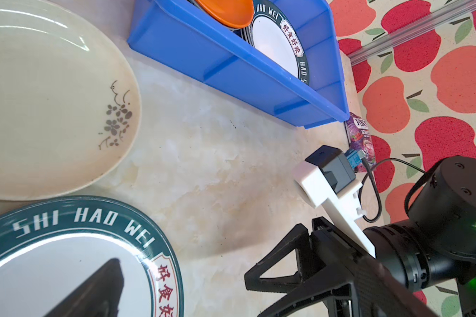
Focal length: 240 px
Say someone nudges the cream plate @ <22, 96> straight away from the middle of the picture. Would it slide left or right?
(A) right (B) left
B
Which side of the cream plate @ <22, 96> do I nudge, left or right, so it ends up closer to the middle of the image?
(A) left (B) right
A
